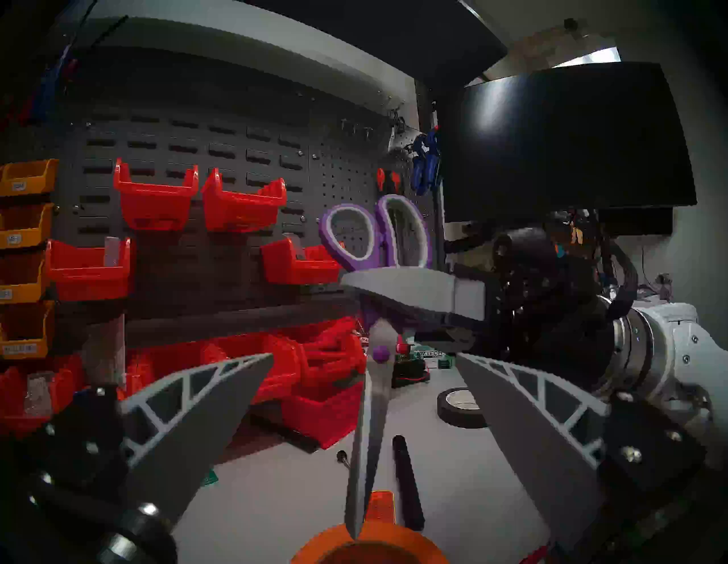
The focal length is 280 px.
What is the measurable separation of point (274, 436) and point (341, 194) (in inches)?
21.32

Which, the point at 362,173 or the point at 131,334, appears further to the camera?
the point at 362,173

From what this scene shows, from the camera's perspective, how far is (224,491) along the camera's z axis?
294mm

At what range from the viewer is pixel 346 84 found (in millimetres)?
826

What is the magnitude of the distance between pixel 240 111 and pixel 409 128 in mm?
533

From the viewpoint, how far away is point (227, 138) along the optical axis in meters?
0.509

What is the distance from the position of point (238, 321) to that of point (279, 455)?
10.26 inches

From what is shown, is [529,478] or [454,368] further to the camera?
[454,368]

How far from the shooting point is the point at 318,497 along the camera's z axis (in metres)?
0.294

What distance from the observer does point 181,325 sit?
460mm

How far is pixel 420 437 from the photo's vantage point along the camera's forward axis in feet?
1.345

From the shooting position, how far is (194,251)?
0.474 m

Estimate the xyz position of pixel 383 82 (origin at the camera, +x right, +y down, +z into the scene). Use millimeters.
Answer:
(75, -726, 927)

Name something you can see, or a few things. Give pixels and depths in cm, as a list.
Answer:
- black tape roll (458, 407): 44.8 cm

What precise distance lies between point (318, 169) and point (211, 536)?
673 millimetres

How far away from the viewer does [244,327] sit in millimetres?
533

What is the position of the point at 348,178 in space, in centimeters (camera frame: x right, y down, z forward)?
(-3.5, -26.7, 69.2)

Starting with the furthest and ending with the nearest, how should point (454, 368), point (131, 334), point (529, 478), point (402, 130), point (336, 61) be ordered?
point (336, 61) → point (454, 368) → point (402, 130) → point (131, 334) → point (529, 478)
